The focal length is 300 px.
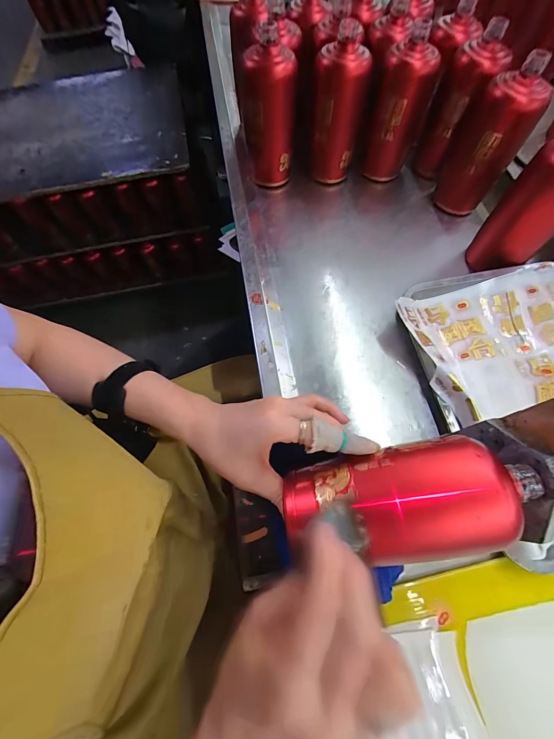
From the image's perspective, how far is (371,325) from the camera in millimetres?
423

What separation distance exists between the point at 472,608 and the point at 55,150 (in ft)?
4.477

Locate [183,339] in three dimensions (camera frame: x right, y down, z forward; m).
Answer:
(-0.374, -0.122, 1.215)

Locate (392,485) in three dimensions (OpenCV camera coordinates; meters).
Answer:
(0.085, 0.085, 0.221)

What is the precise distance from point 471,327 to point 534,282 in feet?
0.378

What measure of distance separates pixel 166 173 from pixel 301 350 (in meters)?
0.813

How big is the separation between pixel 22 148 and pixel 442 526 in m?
1.398

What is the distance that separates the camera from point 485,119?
1.349ft

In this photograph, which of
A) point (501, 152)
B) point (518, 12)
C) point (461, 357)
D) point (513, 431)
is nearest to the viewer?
point (513, 431)

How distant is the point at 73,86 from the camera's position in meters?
1.033

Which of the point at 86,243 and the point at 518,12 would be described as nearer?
the point at 518,12

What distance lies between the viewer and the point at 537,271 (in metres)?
0.422

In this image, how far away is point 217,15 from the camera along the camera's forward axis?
36.25 inches

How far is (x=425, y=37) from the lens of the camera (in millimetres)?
411

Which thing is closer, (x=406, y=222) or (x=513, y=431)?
(x=513, y=431)

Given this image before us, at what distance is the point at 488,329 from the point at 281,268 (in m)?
0.306

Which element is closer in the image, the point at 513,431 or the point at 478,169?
the point at 513,431

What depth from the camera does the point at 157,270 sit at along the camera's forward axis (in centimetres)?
115.7

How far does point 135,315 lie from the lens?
128.1 centimetres

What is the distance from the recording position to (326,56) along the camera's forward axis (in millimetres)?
422

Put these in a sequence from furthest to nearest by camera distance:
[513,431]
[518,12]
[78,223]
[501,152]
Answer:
[78,223], [518,12], [501,152], [513,431]

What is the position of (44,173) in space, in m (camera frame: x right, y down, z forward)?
(-0.652, -0.551, 0.846)

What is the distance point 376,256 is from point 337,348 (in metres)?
0.175
